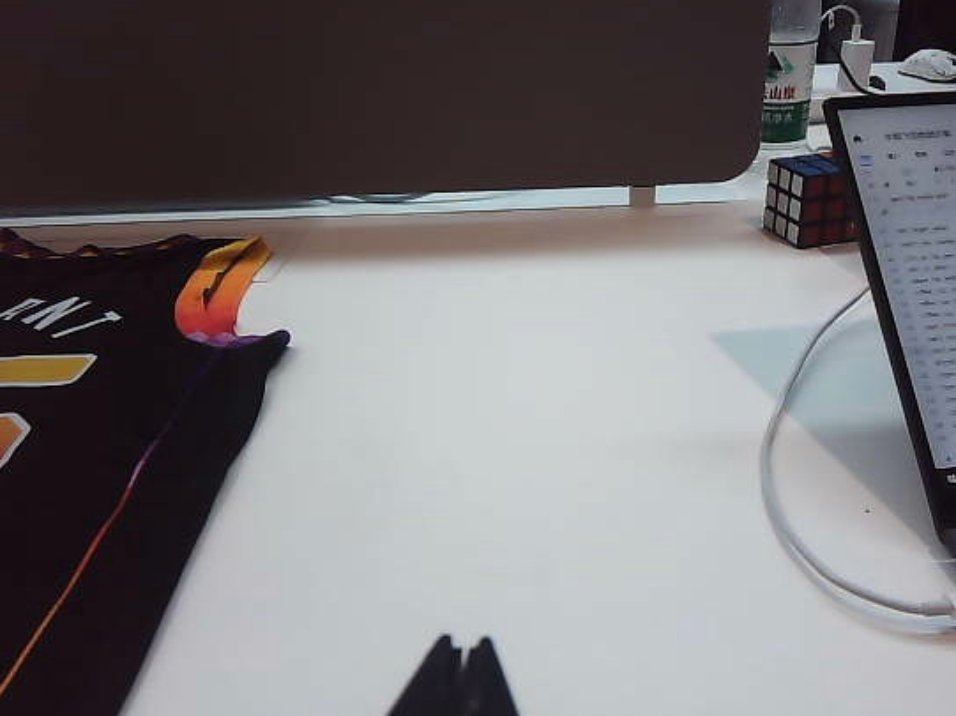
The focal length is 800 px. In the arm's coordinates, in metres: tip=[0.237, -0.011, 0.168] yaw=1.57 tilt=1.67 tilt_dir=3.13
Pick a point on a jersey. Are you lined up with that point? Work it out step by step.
Jersey: at (76, 522)
Going straight down, the gripper lands: below the picture
Gap right in the picture ≈ -0.202 m
Gap up in the picture ≈ 0.213 m
Picture right, in the arm's axes = (cos(yaw), sin(yaw)) = (cos(1.57), sin(1.57)) = (0.001, 1.000)
Picture up, in the arm's axes = (-sin(yaw), cos(yaw)) = (-1.000, 0.001)
Move = gap right · picture right + gap up · picture up = -0.202 · (0.001, 1.000) + 0.213 · (-1.000, 0.001) = (-0.213, -0.202) m
Goal = tip + move = (0.237, -0.011) + (-0.213, -0.202) = (0.024, -0.213) m
Length of the move = √((-0.213)² + (-0.202)²) = 0.294 m
Lined up (within 0.02 m)? 0.294 ≥ 0.02, so no
